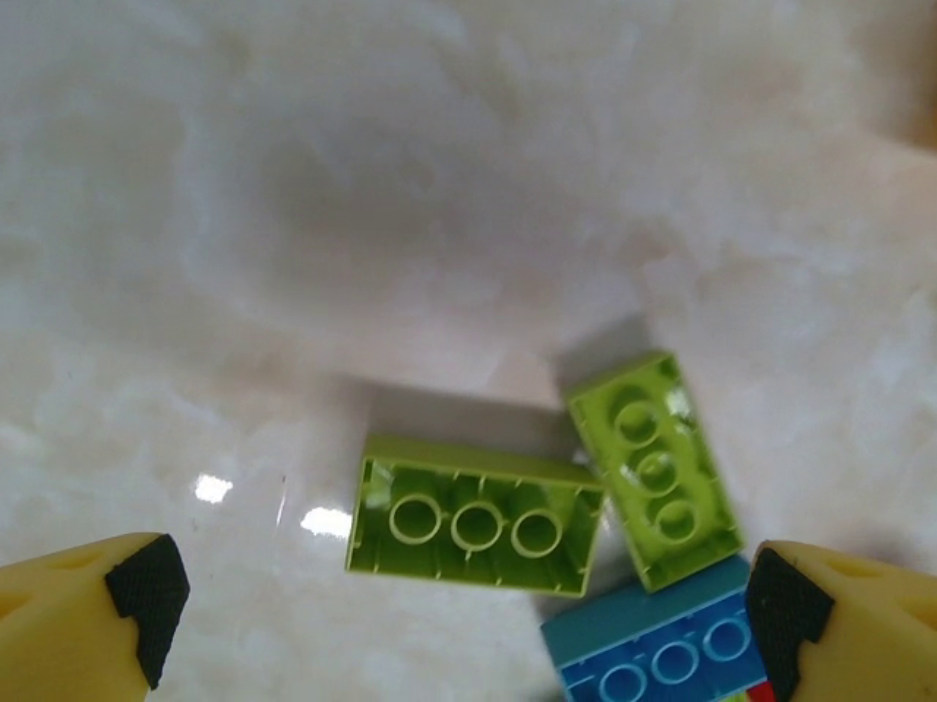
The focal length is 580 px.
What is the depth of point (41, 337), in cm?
15.1
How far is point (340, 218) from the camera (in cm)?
15.4
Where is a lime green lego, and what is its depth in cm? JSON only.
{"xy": [444, 512], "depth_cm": 15.3}
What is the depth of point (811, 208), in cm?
16.6
